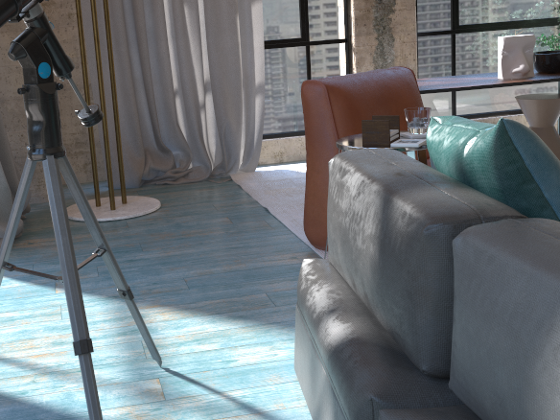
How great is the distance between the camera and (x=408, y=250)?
1680 mm

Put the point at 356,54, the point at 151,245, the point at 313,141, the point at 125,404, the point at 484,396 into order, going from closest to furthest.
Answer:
the point at 484,396, the point at 125,404, the point at 313,141, the point at 151,245, the point at 356,54

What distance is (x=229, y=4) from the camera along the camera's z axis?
5422 millimetres

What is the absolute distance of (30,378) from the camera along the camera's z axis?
2622 millimetres

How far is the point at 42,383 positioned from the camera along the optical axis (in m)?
2.58

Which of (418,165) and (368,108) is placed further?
(368,108)

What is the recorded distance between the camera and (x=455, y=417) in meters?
1.49

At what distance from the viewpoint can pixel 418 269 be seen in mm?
1653

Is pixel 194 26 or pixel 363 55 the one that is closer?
pixel 194 26

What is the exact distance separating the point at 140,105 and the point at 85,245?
5.43 ft

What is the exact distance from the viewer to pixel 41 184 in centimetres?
512

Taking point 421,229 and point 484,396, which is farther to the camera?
point 421,229

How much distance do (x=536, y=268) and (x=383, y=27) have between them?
192 inches

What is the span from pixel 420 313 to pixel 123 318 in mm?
1680

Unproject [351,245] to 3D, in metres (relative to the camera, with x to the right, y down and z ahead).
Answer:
(0.17, 0.08, 2.03)

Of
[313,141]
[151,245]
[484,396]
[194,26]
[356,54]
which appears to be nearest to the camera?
[484,396]

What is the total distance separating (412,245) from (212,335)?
138 centimetres

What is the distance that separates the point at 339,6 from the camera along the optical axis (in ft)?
19.6

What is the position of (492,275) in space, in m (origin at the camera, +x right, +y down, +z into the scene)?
(0.34, 0.10, 1.40)

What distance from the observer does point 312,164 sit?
377 centimetres

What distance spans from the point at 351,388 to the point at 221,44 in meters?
4.00

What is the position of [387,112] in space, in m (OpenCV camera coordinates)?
(0.48, -0.44, 3.88)

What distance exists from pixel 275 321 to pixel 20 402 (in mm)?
944
